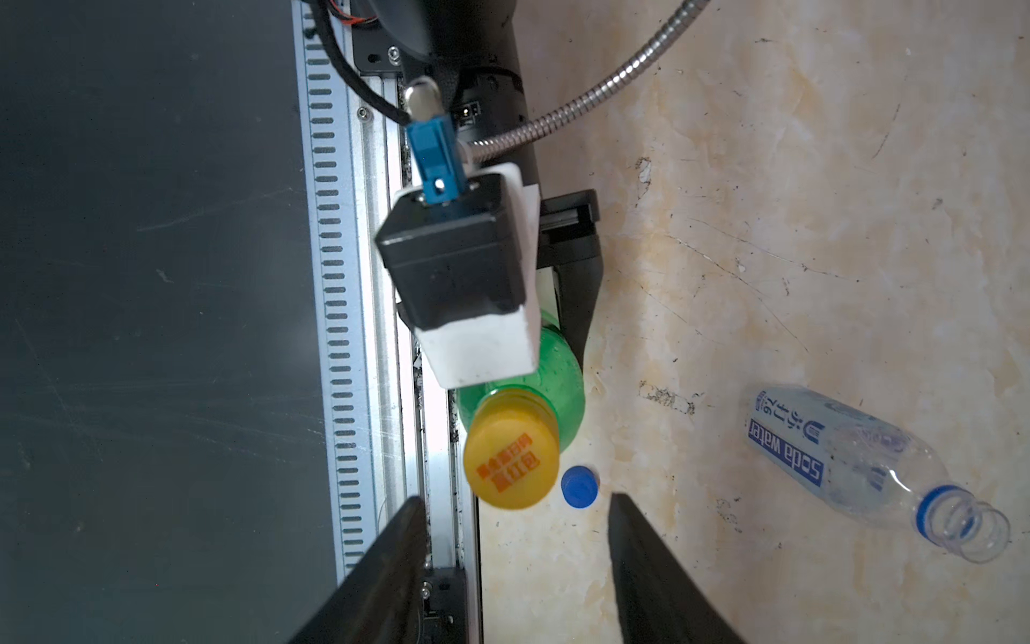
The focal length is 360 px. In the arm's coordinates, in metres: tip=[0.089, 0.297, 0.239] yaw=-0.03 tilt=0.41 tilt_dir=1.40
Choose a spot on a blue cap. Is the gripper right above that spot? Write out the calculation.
Blue cap: pixel (579, 485)
Spot straight below the gripper: (517, 492)
Error right in the picture ≈ 0.068 m
Error up in the picture ≈ -0.105 m
Picture right, in the arm's axes = (cos(yaw), sin(yaw)) = (cos(-0.03), sin(-0.03)) = (1.000, -0.030)
Picture up, in the arm's axes = (-sin(yaw), cos(yaw)) = (0.030, 1.000)
Move = error right × picture right + error up × picture up = 0.068 × (1.000, -0.030) + (-0.105) × (0.030, 1.000) = (0.065, -0.107) m
Goal = tip + move = (0.089, 0.297) + (0.065, -0.107) = (0.154, 0.190) m
Distance to move = √(0.065² + (-0.107)²) = 0.125 m
Lined up (within 0.02 m)? 0.125 ≥ 0.02, so no
